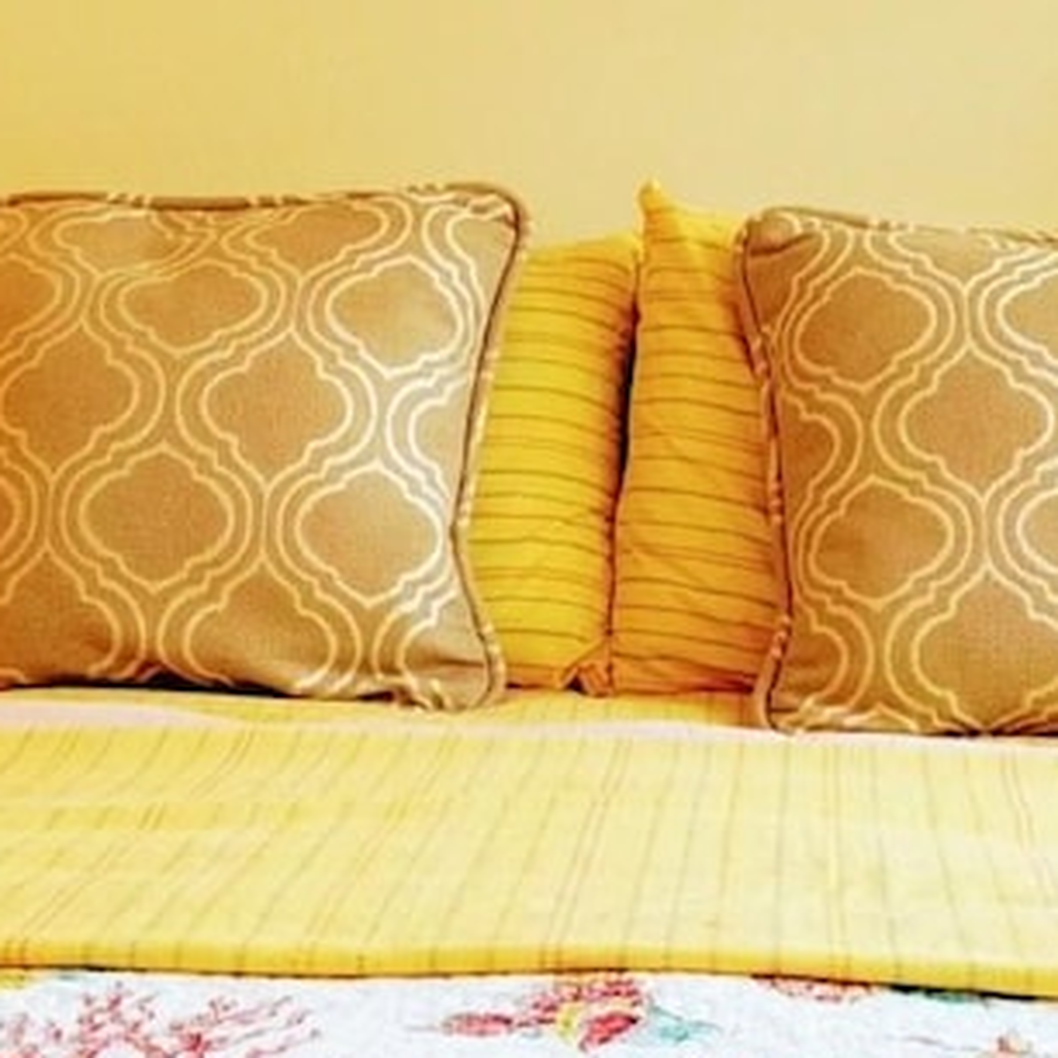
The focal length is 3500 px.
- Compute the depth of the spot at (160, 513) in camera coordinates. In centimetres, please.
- Looks like 255.0 centimetres.
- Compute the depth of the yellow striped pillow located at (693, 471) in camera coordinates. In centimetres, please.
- Looks like 266.6 centimetres.
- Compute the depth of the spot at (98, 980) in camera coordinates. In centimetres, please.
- Looks like 190.4 centimetres.
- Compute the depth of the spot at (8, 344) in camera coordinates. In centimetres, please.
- Looks like 261.9 centimetres.
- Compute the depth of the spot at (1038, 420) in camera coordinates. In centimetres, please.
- Looks like 250.0 centimetres.
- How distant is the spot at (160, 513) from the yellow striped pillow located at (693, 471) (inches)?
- approx 16.1 inches
